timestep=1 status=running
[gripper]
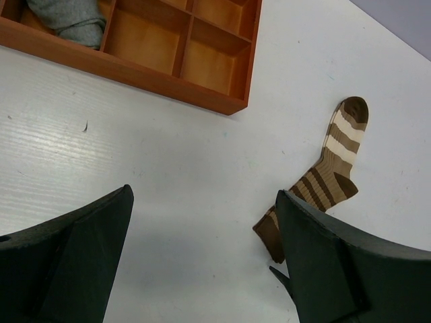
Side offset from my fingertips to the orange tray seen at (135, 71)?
Approximately 81 mm left.
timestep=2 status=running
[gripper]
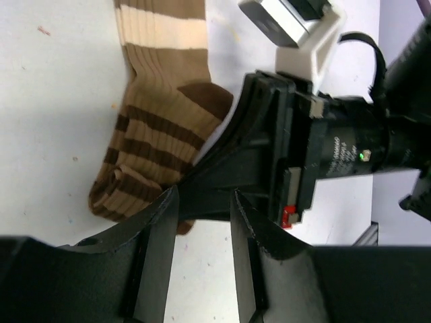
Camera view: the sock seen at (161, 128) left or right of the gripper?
From what I can see, left.
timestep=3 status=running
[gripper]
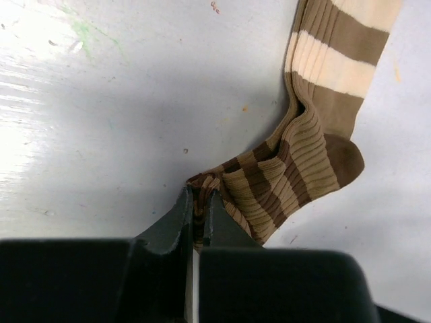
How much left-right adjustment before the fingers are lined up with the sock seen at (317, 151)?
Roughly 73 mm right for the sock seen at (317, 151).
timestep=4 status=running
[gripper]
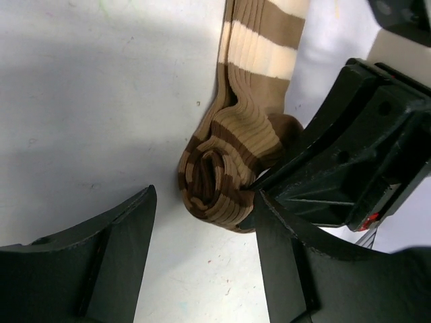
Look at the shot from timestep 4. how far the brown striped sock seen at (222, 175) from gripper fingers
17 mm away.
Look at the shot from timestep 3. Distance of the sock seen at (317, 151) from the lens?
The sock seen at (317, 151) sits about 174 mm away.
